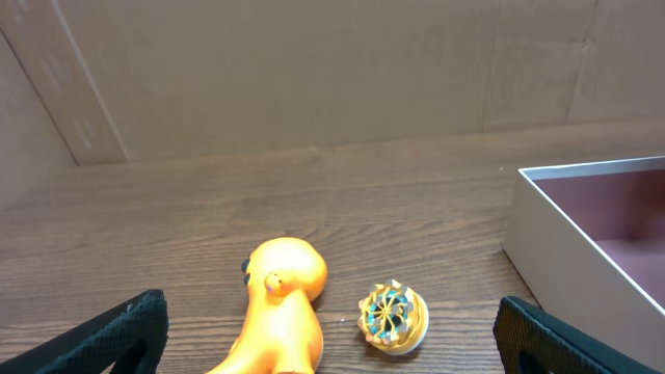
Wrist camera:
Query: Which direction, left or right, in the image should the orange dinosaur toy located at (277, 346) be carried to place it onto the small round gold toy located at (393, 321)?
Result: right
Query: If one person said the small round gold toy located at (393, 321) is left of the orange dinosaur toy located at (277, 346) and another said the orange dinosaur toy located at (277, 346) is left of the small round gold toy located at (393, 321), which claim would be wrong, the first claim or the second claim?
Result: the first claim
